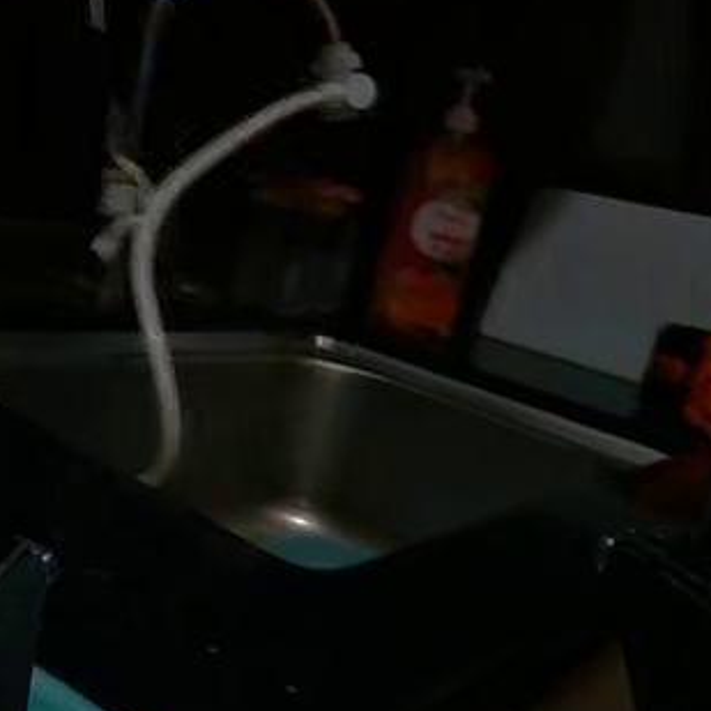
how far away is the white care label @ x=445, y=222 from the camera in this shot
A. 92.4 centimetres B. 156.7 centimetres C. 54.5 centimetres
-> A
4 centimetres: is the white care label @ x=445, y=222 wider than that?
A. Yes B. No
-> A
